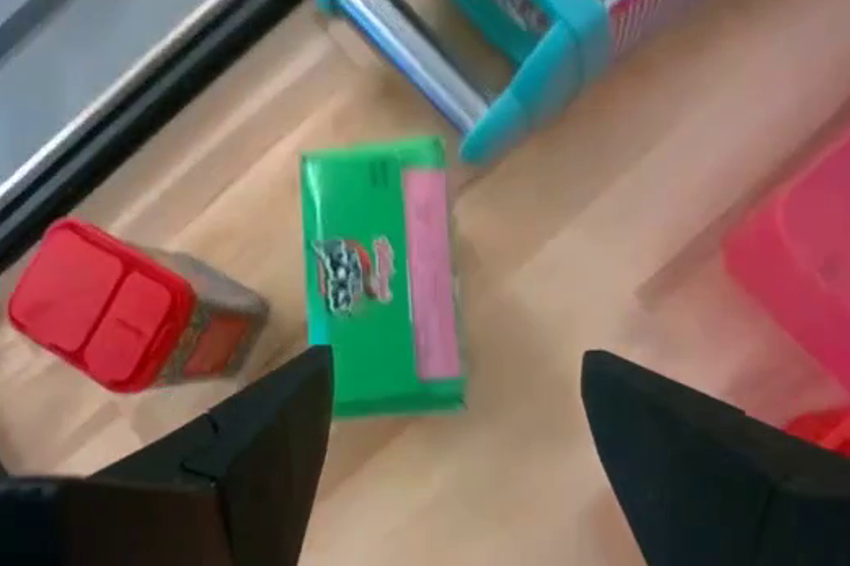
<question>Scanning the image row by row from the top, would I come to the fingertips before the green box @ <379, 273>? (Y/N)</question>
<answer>N</answer>
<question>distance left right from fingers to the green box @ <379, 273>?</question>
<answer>0.018 metres left</answer>
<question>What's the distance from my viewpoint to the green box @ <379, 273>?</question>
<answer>0.136 metres</answer>
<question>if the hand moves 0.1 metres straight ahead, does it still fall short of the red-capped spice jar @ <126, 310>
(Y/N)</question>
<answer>N</answer>
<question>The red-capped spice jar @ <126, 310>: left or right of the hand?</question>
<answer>left</answer>
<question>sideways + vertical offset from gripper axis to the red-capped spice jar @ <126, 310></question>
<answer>0.113 metres left, 0.021 metres down</answer>
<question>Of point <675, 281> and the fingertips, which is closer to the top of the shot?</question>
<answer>point <675, 281></answer>
